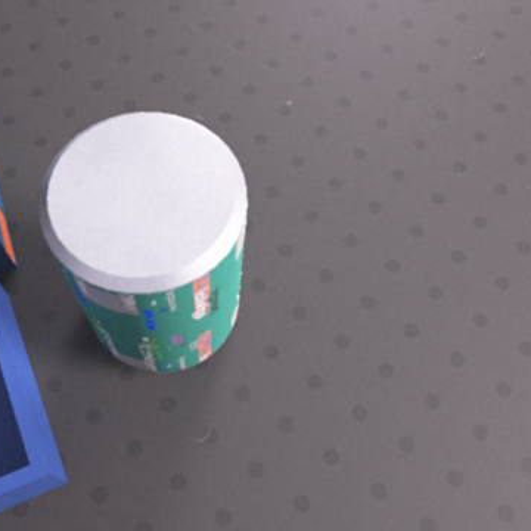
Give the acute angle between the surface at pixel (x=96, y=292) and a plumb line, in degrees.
0
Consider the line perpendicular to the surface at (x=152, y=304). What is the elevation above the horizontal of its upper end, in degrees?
0
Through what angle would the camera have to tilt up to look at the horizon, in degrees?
65
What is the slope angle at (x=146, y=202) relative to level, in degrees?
0
